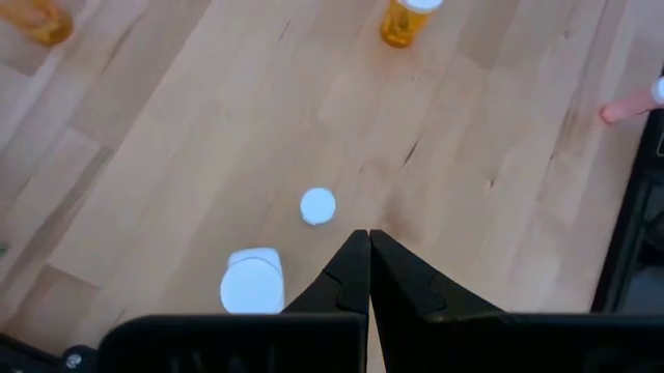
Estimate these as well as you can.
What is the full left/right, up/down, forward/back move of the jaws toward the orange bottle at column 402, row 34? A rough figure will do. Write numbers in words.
Right fifty-four millimetres, up eighty-six millimetres, forward two hundred sixty-one millimetres
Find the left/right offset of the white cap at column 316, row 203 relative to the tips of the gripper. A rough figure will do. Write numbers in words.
Left twenty-four millimetres
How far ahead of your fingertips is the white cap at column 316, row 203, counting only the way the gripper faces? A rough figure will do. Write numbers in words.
One hundred thirty-five millimetres
